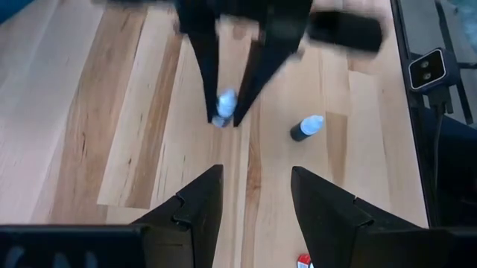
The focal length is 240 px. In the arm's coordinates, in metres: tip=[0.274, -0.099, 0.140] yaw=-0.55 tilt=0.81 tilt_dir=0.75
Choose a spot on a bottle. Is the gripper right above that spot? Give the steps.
Bottle: pixel (308, 126)
Spot straight below the gripper: (212, 213)
Error right in the picture ≈ 0.089 m
Error up in the picture ≈ 0.083 m
Picture right, in the arm's axes = (cos(yaw), sin(yaw)) = (cos(-0.55), sin(-0.55)) = (0.853, -0.523)
Picture up, in the arm's axes = (-sin(yaw), cos(yaw)) = (0.523, 0.853)
Move = error right * picture right + error up * picture up = 0.089 * (0.853, -0.523) + 0.083 * (0.523, 0.853) = (0.119, 0.024) m
Target = tip + move = (0.274, -0.099) + (0.119, 0.024) = (0.393, -0.075) m
Distance to move = sqrt(0.119^2 + 0.024^2) = 0.121 m
Lined up (within 0.02 m)? 0.121 >= 0.02, so no
